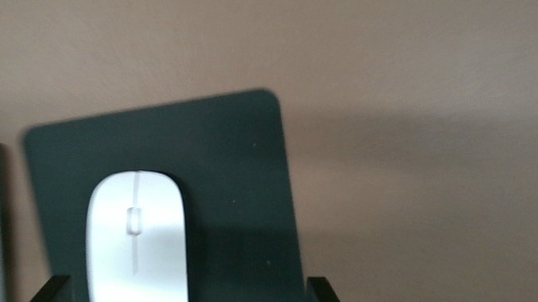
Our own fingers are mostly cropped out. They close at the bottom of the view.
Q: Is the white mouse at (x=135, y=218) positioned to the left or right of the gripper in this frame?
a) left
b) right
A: a
